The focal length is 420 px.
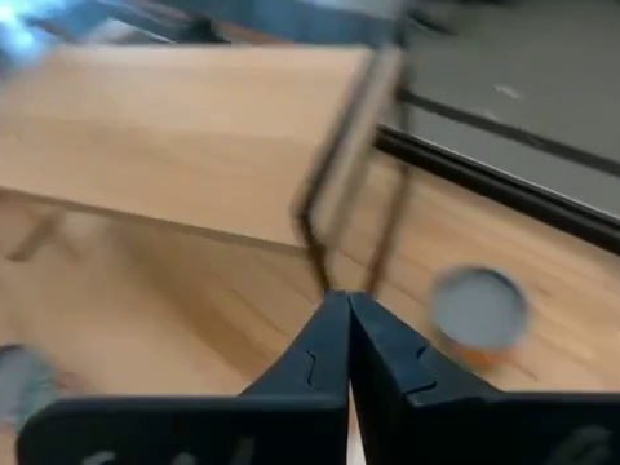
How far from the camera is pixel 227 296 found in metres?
0.389

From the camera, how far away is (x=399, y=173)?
44.2 centimetres

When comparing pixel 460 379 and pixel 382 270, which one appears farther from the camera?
pixel 382 270

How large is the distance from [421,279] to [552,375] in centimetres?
11.9

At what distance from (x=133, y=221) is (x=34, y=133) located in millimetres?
154

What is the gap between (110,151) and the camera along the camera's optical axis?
0.305 metres

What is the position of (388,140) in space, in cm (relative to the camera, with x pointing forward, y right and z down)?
(45.6, 8.5, -10.0)

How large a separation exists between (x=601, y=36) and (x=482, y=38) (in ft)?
1.612

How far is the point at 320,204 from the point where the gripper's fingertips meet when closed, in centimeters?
13.8

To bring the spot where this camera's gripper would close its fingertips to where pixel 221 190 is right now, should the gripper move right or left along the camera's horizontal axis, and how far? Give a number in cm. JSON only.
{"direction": "left", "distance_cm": 6.5}

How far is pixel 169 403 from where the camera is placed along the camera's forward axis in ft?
0.115

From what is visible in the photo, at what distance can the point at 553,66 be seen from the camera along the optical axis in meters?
1.770

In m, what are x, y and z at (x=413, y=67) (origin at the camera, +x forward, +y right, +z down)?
(1.936, 0.480, -0.759)

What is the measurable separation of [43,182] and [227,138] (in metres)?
0.135

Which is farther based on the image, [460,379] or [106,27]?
[106,27]

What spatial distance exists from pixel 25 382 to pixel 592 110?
189.7cm

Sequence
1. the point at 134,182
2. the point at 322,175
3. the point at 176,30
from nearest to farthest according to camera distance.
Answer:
the point at 322,175 < the point at 134,182 < the point at 176,30

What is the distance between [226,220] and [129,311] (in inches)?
8.46

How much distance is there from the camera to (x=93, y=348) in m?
0.381

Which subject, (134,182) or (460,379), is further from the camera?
(134,182)

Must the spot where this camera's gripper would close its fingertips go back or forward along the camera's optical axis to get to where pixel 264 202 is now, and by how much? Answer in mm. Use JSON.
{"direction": "forward", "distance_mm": 138}

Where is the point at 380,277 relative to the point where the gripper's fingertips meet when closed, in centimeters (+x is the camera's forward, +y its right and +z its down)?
(26.4, 5.2, 2.0)

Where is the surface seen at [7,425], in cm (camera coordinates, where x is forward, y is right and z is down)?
(34.3, -25.0, 16.0)

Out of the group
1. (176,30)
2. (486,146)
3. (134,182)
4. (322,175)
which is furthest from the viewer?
(486,146)

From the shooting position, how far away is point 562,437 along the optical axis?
0.119ft

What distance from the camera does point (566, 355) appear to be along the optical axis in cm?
30.6

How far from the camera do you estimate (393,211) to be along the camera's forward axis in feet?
1.359
